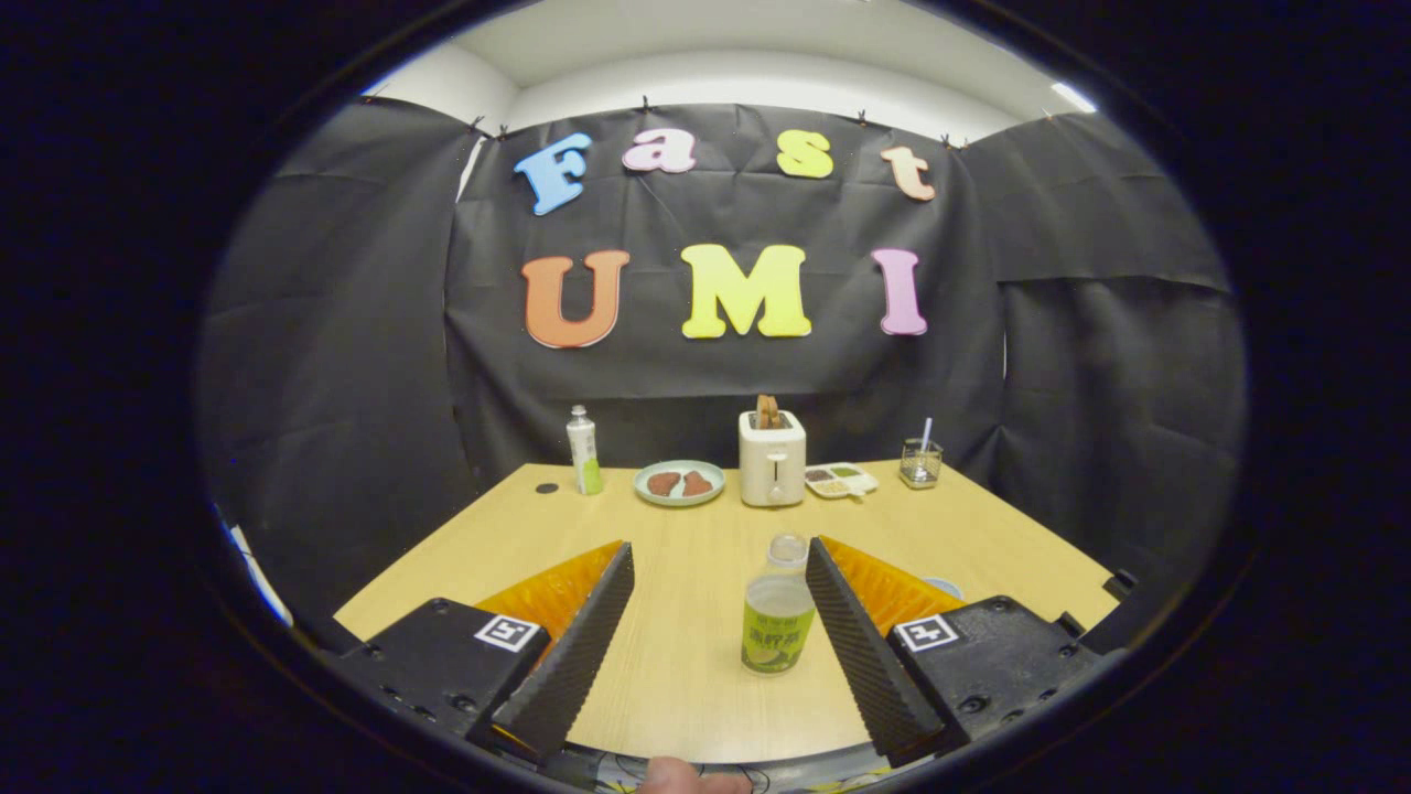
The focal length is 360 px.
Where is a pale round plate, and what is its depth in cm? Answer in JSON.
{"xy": [678, 467], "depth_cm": 81.8}
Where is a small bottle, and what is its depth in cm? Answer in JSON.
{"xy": [776, 593], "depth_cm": 21.8}
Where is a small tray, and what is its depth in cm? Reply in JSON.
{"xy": [835, 478], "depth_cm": 73.3}
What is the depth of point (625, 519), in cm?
60.6
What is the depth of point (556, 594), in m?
0.09
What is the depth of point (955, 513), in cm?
54.1
